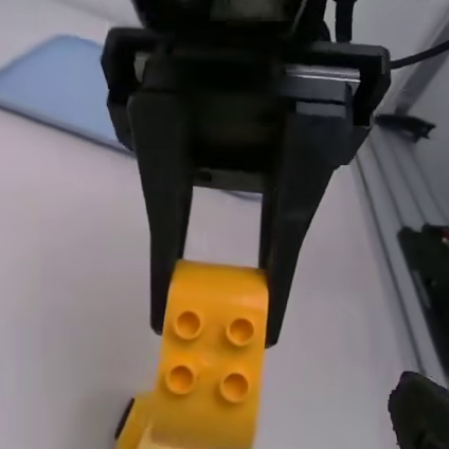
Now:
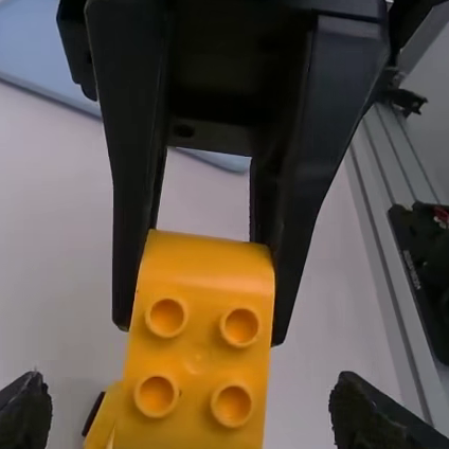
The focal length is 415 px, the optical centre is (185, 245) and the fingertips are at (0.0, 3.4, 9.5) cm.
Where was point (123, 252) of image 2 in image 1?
[157, 276]
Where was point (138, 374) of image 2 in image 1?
[168, 364]
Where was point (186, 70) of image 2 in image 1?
[209, 132]
